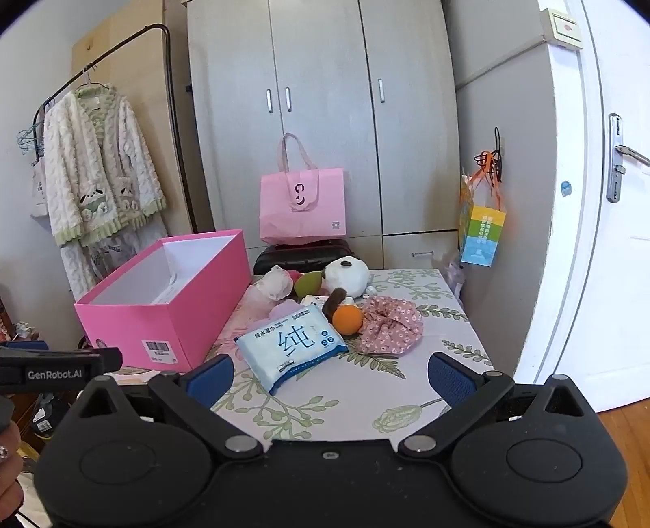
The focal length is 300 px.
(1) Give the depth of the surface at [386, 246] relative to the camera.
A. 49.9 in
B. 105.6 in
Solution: A
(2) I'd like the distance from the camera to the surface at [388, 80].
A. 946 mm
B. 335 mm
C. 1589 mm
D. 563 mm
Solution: A
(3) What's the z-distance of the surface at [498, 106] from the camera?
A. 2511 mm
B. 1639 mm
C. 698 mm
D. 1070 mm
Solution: C
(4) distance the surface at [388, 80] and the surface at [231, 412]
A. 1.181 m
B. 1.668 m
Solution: A
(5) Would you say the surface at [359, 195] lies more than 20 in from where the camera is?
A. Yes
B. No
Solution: A
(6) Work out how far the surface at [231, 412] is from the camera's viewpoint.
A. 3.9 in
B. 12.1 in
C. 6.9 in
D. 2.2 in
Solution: B
